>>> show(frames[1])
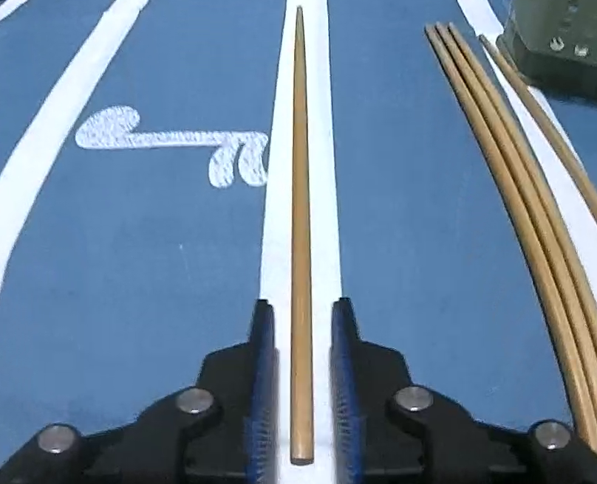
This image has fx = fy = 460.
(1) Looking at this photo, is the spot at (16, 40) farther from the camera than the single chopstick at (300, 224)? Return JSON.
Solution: {"estimate": true}
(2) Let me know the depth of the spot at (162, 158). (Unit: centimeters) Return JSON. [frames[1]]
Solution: {"estimate_cm": 19.7}
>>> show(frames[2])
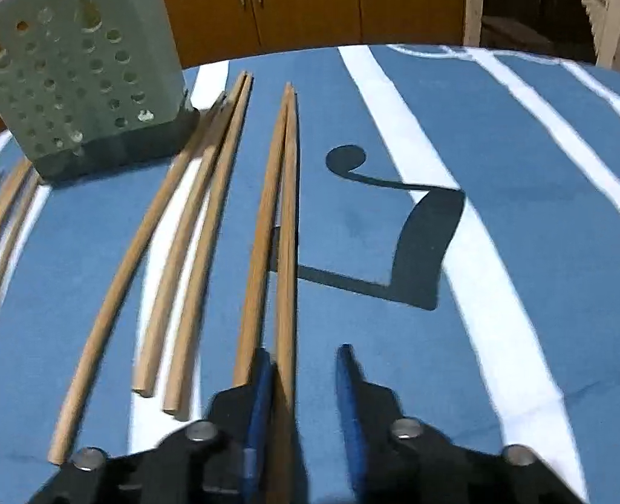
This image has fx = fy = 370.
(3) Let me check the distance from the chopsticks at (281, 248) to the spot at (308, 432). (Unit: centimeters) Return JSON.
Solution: {"estimate_cm": 8.2}
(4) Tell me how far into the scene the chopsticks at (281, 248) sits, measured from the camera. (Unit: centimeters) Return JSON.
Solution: {"estimate_cm": 16.8}
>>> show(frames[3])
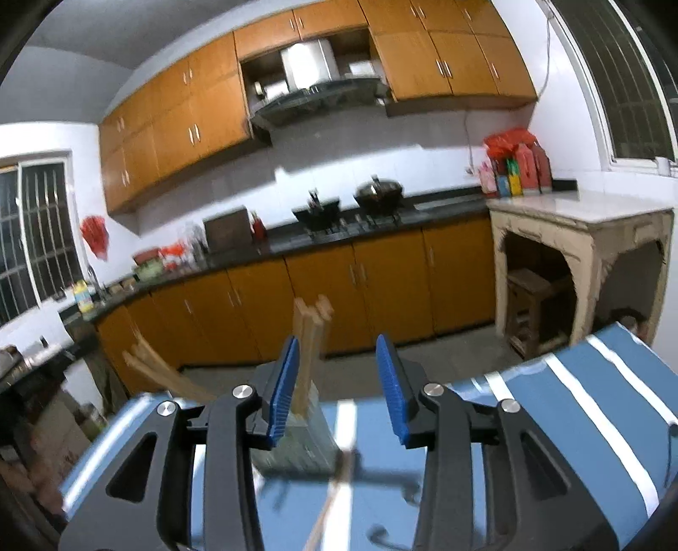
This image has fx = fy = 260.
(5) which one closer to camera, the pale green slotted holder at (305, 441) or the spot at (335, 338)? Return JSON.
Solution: {"estimate": "pale green slotted holder at (305, 441)"}
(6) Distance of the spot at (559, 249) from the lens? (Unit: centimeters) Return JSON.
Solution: {"estimate_cm": 66.6}
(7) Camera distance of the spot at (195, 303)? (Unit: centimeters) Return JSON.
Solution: {"estimate_cm": 158.4}
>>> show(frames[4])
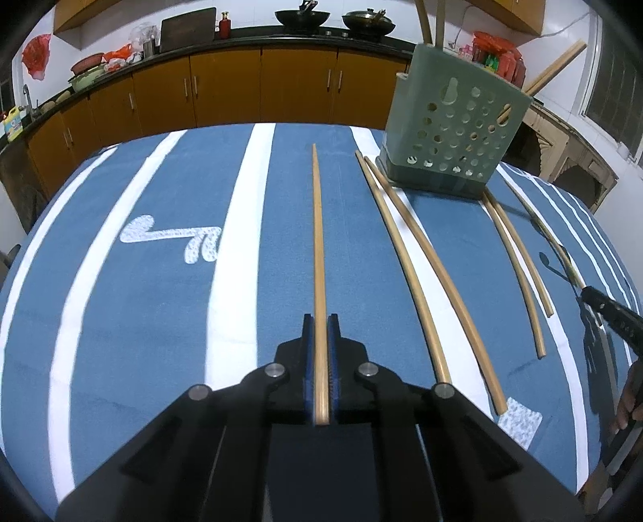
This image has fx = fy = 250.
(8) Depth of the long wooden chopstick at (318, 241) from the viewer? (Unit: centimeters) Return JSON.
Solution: {"estimate_cm": 17.4}
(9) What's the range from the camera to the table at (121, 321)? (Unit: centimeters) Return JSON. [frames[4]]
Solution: {"estimate_cm": 11.7}
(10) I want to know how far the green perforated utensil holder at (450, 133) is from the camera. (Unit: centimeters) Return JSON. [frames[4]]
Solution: {"estimate_cm": 18.1}
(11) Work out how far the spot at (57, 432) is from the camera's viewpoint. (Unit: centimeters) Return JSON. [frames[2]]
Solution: {"estimate_cm": 11.2}
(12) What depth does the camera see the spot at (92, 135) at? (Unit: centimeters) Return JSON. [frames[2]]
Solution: {"estimate_cm": 21.2}
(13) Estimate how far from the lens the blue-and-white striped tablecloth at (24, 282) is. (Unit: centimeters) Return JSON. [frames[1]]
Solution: {"estimate_cm": 15.6}
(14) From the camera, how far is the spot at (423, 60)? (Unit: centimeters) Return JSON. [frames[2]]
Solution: {"estimate_cm": 30.3}
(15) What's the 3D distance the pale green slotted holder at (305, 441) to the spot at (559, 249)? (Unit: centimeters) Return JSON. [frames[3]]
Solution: {"estimate_cm": 94.7}
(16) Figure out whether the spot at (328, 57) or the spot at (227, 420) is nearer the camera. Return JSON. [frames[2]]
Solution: {"estimate": "spot at (227, 420)"}
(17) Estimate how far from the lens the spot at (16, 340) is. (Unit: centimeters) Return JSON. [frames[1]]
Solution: {"estimate_cm": 14.1}
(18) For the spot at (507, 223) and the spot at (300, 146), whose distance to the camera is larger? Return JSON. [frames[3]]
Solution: {"estimate": "spot at (300, 146)"}
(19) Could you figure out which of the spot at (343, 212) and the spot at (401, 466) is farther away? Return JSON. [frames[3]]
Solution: {"estimate": "spot at (343, 212)"}
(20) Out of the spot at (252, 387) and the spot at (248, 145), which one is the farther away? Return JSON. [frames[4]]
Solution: {"estimate": "spot at (248, 145)"}
